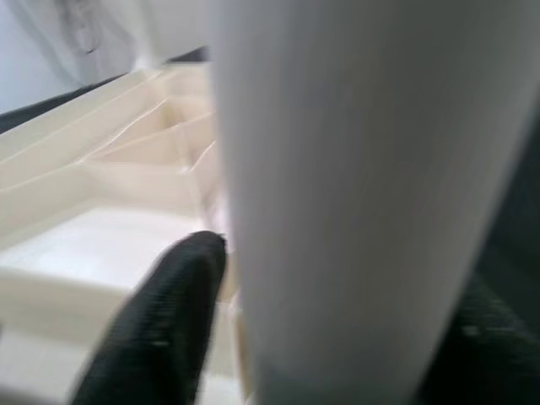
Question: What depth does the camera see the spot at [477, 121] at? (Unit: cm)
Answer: around 4.8cm

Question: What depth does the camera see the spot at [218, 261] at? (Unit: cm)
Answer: around 8.4cm

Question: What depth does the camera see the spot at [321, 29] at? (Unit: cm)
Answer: around 4.3cm

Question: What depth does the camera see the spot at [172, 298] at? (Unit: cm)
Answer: around 6.7cm

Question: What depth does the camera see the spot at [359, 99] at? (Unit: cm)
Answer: around 4.6cm

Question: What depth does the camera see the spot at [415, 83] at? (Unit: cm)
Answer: around 4.5cm

